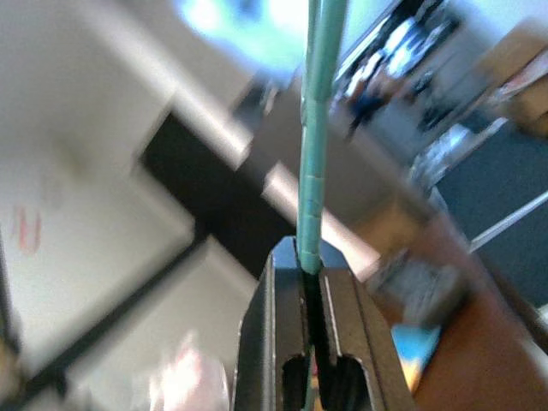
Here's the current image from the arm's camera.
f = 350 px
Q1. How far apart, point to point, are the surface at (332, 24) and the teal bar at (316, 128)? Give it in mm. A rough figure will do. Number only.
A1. 21

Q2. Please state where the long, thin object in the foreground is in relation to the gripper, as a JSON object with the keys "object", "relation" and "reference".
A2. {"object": "teal rod", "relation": "between", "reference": "gripper jaws"}

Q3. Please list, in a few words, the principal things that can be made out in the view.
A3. Gripper jaws, teal rod, black bar, brown boxes, blurred clutter

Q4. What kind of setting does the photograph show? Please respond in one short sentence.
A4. The photograph shows a cluttered indoor space, blurred and seen at a tilt.

